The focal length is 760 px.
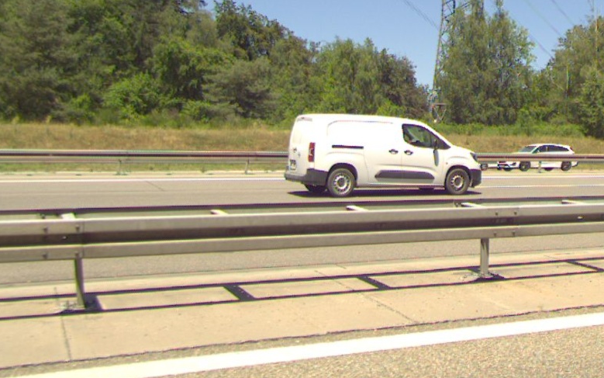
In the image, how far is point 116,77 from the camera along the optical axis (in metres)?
78.9

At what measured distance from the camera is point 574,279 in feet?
24.3

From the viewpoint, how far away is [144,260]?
8730 millimetres

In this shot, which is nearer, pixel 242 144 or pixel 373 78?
pixel 242 144

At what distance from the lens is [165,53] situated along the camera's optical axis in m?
76.0

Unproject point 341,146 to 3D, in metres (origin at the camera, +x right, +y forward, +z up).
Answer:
(0.92, 17.08, 0.91)

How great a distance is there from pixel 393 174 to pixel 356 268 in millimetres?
9942

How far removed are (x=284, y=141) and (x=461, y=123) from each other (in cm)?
5638

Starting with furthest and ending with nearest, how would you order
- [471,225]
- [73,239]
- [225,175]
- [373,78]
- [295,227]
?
[373,78] → [225,175] → [471,225] → [295,227] → [73,239]

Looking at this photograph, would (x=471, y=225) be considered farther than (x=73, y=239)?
Yes

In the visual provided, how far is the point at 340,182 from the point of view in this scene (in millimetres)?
18729

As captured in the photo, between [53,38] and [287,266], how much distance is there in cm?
6954

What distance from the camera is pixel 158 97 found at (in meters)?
78.8

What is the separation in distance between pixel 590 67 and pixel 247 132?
2555 inches

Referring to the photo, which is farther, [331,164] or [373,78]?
[373,78]

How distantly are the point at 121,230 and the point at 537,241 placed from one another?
18.5 feet

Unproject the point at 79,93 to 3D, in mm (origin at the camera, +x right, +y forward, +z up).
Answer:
(-18060, 66551, 7736)

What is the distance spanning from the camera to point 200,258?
860 centimetres

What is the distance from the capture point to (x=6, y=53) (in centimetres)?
7184

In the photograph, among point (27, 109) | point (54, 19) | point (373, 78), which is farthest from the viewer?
point (373, 78)

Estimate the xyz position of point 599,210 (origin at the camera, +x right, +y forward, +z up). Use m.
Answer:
(3.20, 7.89, -0.24)

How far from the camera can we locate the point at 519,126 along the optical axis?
72993 millimetres

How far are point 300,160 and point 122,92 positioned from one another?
6548cm
